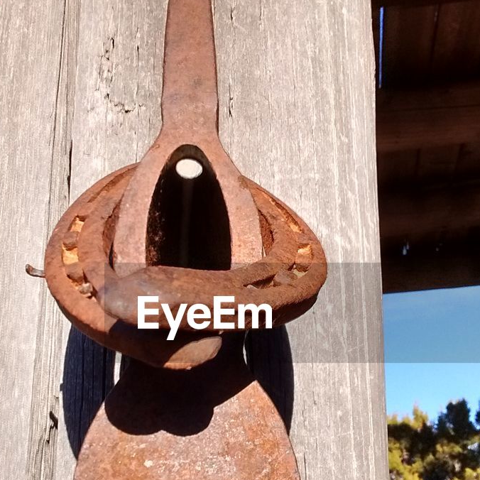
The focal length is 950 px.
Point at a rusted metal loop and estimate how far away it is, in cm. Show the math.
Location: (178, 286)
Edges: (47, 256), (326, 270)
Span in pixels = √((326 - 47)² + (270 - 256)²) = 279 px
Actual span ≈ 12.5 cm
Depth = focal length × actual span / span in pixels = 950 × 12.5 / 279 = 42.6 cm
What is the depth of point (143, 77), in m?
0.56
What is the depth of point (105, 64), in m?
0.57
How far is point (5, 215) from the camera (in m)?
0.57
